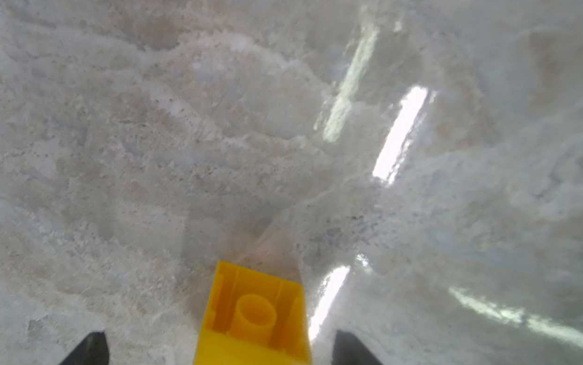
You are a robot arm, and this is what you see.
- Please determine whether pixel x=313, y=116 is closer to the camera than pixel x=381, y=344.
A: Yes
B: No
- A: Yes
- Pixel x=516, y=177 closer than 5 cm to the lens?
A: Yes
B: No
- B: No
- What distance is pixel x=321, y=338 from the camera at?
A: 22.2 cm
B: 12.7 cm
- B: 12.7 cm
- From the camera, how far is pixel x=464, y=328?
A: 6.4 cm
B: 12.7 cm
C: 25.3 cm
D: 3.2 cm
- B: 12.7 cm
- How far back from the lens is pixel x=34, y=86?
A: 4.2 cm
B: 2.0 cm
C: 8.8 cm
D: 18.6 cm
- C: 8.8 cm
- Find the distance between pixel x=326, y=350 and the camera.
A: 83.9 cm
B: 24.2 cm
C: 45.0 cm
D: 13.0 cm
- D: 13.0 cm
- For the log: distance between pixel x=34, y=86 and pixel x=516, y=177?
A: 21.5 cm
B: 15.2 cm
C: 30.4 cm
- B: 15.2 cm
